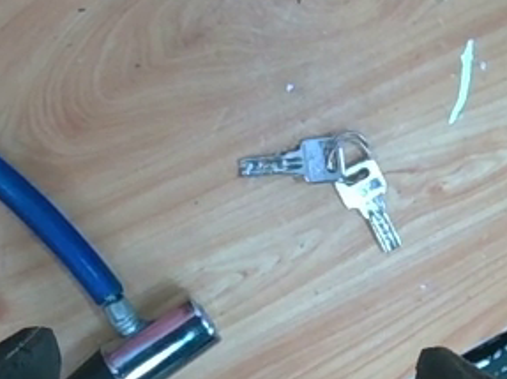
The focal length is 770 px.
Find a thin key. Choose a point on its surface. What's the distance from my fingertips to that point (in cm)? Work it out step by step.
Where the fingertips would meet: at (234, 354), depth ≈ 14.9 cm
Thin key: at (299, 163), depth ≈ 29.7 cm
Forward = object depth - fingertip depth = 29.7 - 14.9 = 14.8 cm
Right of the fingertips ≈ 2.5 cm
Down from the fingertips ≈ -5.6 cm
Total distance = sqrt(forward^2 + right^2 + down^2) = sqrt(14.8^2 + 2.5^2 + (-5.6)^2) = 16.0 cm
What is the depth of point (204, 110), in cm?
28.9
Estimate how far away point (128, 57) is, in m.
0.279
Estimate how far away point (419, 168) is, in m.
0.314
